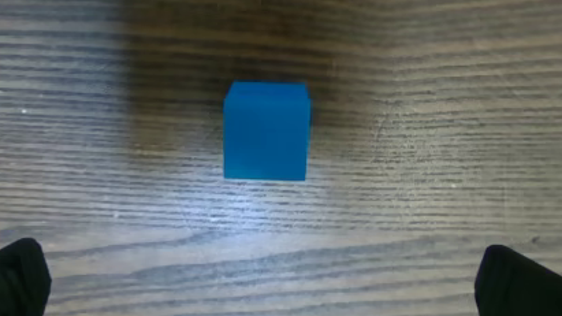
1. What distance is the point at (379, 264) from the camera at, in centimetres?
18.2 centimetres
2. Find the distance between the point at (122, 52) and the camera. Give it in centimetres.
15.0 centimetres
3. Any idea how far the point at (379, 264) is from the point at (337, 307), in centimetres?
2.6 centimetres
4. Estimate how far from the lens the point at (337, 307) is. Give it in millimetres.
188 millimetres
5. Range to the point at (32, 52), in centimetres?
14.9 centimetres
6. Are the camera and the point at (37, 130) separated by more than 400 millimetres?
No
